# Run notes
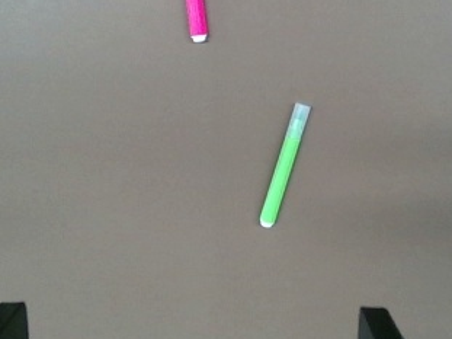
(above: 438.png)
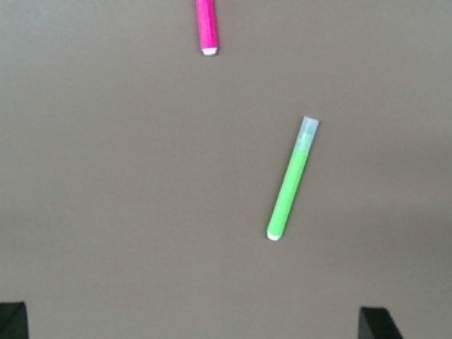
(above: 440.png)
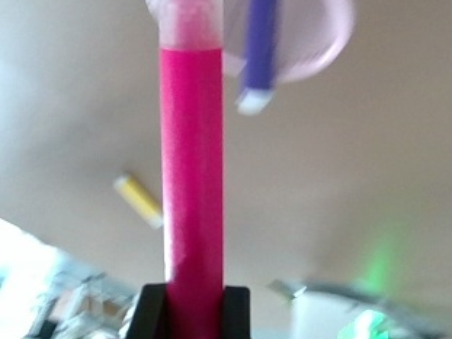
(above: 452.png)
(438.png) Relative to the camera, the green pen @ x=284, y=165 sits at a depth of twenty-two inches.
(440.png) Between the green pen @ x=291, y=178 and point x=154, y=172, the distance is six inches.
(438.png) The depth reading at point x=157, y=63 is twenty-two inches.
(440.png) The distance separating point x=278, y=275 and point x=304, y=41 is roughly ten inches.
